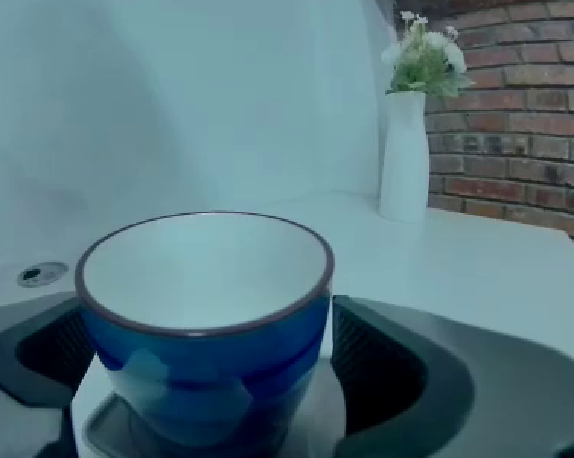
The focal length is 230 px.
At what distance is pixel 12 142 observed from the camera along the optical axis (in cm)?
16.3

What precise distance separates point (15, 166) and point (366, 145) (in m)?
0.747

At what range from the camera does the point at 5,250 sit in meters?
0.197

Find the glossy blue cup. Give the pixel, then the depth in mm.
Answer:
(206,335), 41 mm

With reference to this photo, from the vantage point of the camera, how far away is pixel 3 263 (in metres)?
0.195

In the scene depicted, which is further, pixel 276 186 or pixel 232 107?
pixel 276 186

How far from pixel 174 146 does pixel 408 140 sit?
0.415 m

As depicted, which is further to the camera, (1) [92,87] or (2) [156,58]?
(2) [156,58]

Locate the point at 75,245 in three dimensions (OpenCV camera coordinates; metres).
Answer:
(-0.344, 0.048, 0.282)

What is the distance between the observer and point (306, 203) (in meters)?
0.576

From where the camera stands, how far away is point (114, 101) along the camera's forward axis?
0.258m

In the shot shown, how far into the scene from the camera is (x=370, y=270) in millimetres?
300

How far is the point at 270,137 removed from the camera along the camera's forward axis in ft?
1.671

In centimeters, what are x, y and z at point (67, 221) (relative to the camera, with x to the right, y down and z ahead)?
(-34.7, 0.6, 26.4)

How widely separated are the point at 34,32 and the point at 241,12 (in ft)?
1.386

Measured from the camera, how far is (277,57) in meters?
0.462

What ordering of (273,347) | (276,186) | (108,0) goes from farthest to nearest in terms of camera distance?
(276,186) → (108,0) → (273,347)

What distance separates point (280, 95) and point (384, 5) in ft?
1.567
